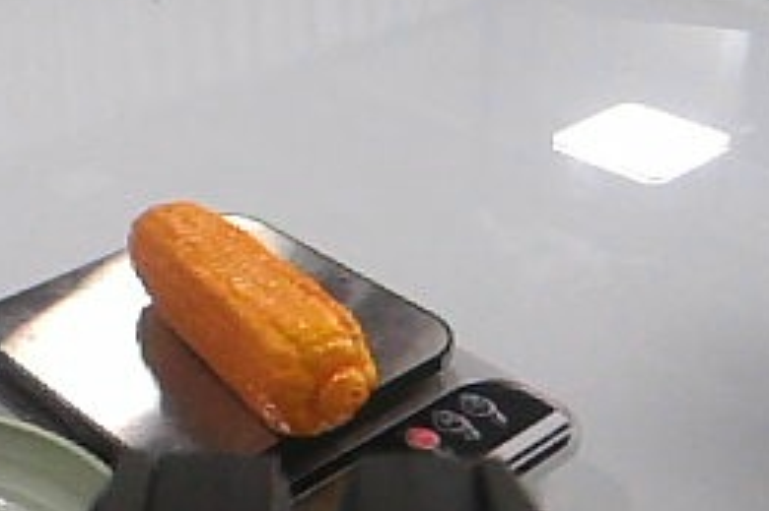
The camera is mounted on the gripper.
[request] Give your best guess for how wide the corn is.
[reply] 0.045 m
